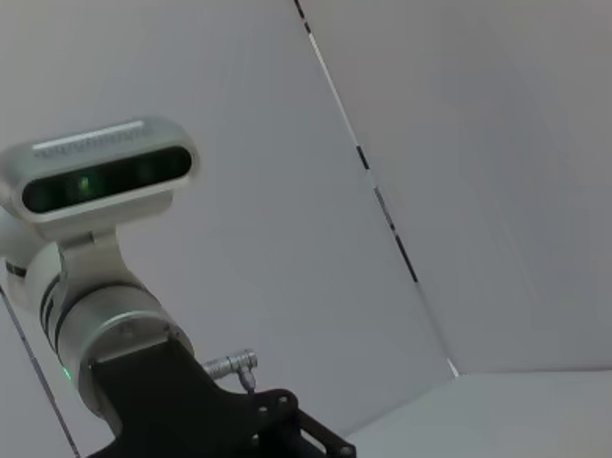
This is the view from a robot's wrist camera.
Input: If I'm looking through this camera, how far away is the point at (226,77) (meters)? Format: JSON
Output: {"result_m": 0.991}
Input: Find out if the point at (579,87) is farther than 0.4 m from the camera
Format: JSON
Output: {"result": true}
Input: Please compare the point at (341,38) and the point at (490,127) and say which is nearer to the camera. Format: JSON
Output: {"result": "point at (490,127)"}
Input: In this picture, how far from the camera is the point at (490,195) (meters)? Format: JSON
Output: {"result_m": 0.890}
